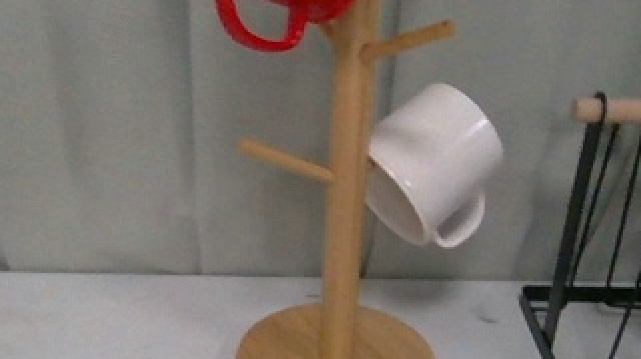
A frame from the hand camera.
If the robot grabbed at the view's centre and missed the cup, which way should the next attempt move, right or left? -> right
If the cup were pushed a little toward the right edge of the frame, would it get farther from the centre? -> yes
